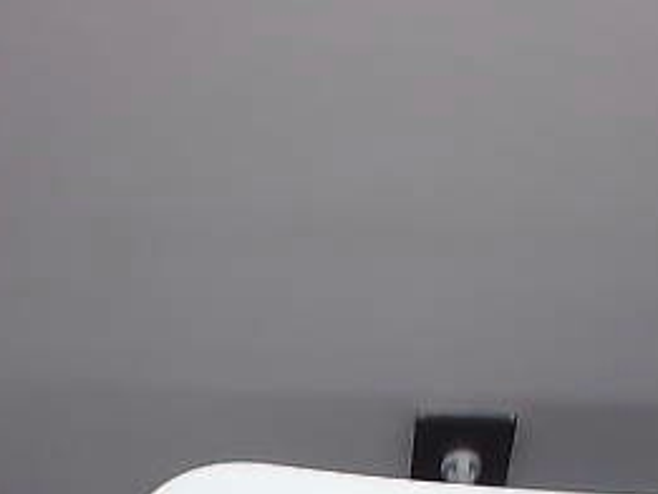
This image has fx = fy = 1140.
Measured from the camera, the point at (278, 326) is 90.1 cm away.
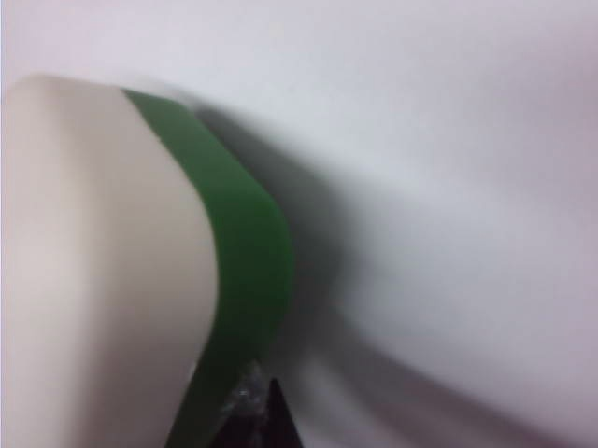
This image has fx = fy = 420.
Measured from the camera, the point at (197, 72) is 13.9 cm away.
